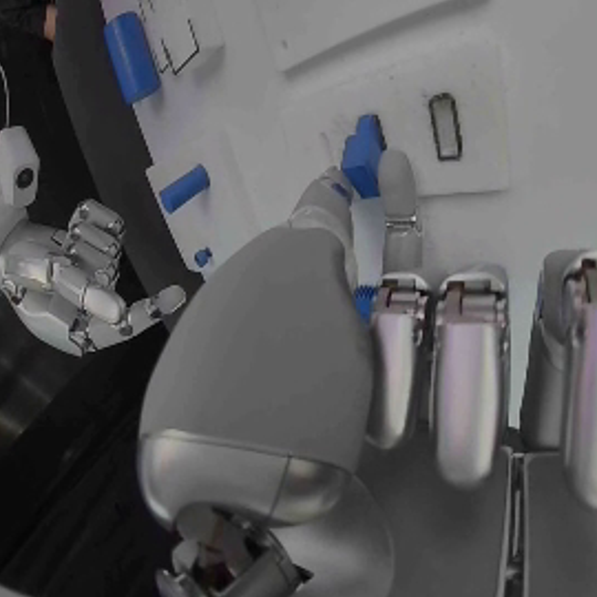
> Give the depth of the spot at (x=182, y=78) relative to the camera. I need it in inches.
Looks like 8.0 inches.
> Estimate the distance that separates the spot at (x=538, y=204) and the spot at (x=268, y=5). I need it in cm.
Best guess: 15.6 centimeters.
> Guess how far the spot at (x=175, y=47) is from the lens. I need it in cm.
16.5 centimeters from the camera.
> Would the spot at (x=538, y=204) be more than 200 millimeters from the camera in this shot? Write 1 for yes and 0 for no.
0
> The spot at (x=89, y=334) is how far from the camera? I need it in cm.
Roughly 23.7 centimeters.
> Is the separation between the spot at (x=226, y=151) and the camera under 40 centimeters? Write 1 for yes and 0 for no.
1
